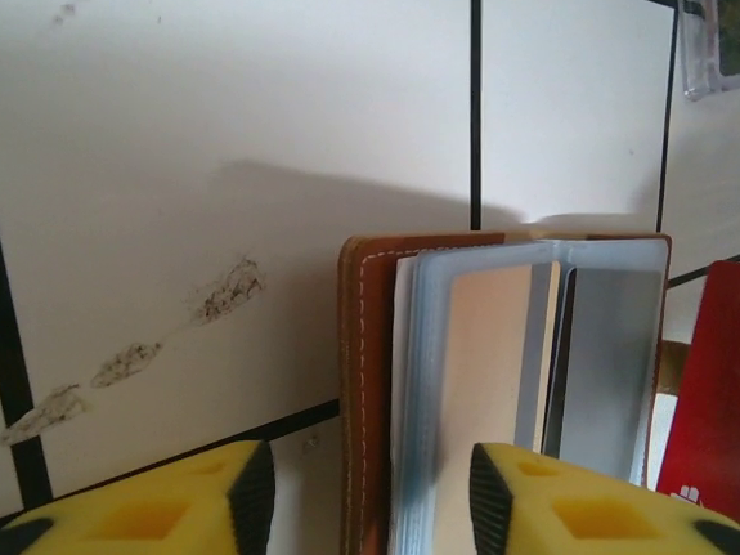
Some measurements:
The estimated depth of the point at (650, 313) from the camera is 171 mm.
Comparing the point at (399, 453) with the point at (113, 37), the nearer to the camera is the point at (113, 37).
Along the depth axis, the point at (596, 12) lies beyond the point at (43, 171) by 74 mm.
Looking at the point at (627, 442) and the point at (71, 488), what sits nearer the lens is the point at (71, 488).
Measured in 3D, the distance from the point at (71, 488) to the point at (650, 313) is 170 mm.
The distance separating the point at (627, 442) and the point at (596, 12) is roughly 138 mm.
